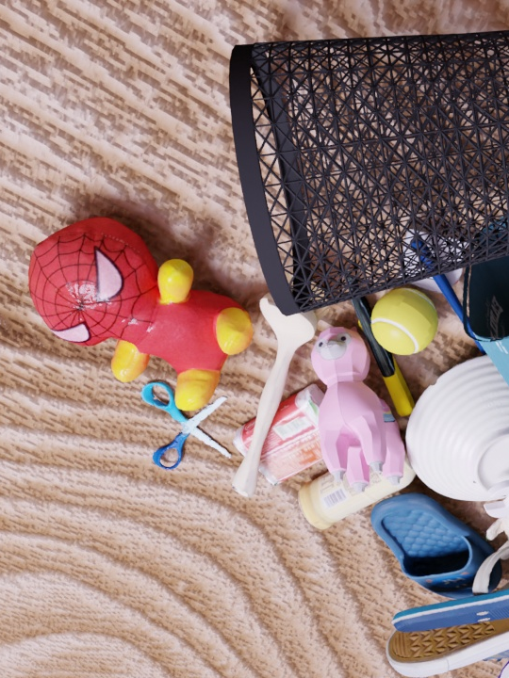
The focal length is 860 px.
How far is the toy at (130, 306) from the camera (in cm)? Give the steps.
Opposite edges: (34, 248), (219, 380)
Real size across the view ≈ 22.2 cm
Size in pixels = √((219 − 34)² + (380 − 248)²) = 227 px
Distance = focal length × real size ÷ size in pixels = 860 × 22.2 ÷ 227 = 84.1 cm
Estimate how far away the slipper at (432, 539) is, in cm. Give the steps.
Opposite edges: (373, 507), (473, 582)
Real size across the view ≈ 14.2 cm
Size in pixels = √((473 − 373)² + (582 − 507)²) = 125 px
Distance = focal length × real size ÷ size in pixels = 860 × 14.2 ÷ 125 = 97.7 cm
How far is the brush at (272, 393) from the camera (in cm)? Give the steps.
Opposite edges: (269, 294), (239, 494)
Real size across the view ≈ 20.4 cm
Size in pixels = √((269 − 239)² + (494 − 294)²) = 202 px
Distance = focal length × real size ÷ size in pixels = 860 × 20.4 ÷ 202 = 86.9 cm
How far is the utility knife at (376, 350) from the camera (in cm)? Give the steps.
Opposite edges: (357, 295), (408, 416)
Real size across the view ≈ 13.3 cm
Size in pixels = √((408 − 357)² + (416 − 295)²) = 131 px
Distance = focal length × real size ÷ size in pixels = 860 × 13.3 ÷ 131 = 87.3 cm
